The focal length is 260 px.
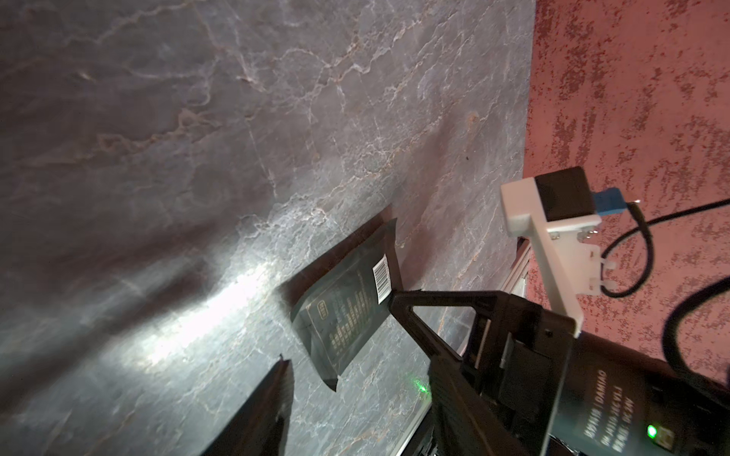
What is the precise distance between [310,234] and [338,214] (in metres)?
0.021

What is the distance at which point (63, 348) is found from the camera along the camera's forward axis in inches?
3.27

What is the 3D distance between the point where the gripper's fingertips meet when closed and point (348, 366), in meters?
0.101

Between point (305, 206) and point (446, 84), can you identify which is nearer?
point (305, 206)

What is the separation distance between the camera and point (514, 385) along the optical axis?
0.398ft

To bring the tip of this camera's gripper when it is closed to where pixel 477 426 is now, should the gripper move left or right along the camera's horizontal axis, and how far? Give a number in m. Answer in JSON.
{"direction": "right", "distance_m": 0.028}

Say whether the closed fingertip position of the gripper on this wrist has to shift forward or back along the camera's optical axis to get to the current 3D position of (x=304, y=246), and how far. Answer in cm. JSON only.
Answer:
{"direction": "forward", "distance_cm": 4.3}

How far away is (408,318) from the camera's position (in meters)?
0.192

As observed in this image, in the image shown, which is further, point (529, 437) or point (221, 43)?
point (529, 437)

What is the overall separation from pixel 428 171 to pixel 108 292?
0.191m

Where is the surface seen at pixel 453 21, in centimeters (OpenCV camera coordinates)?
(6.4, -13.6, 18.0)

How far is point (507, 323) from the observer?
0.151m

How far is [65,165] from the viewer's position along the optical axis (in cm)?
7.5

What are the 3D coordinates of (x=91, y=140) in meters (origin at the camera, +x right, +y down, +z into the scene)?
(-0.082, -0.024, 0.077)

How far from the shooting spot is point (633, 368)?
12.2cm

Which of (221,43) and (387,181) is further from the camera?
(387,181)

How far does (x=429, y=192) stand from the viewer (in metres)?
0.209

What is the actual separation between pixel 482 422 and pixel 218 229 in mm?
109

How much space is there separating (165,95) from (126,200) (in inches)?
1.40

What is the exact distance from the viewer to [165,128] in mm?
88

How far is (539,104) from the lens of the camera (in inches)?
14.14

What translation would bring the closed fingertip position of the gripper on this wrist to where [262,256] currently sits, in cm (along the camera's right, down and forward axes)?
(-4.8, -3.7, 2.8)

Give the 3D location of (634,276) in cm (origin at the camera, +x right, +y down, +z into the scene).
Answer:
(40.8, 6.9, 38.2)

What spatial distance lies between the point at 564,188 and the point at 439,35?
0.408ft

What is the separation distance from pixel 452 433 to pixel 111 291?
12.1 centimetres

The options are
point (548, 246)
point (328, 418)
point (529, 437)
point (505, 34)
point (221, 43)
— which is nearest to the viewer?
point (221, 43)

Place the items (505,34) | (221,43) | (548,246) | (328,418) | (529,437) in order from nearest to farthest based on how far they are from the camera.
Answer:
1. (221,43)
2. (529,437)
3. (548,246)
4. (328,418)
5. (505,34)
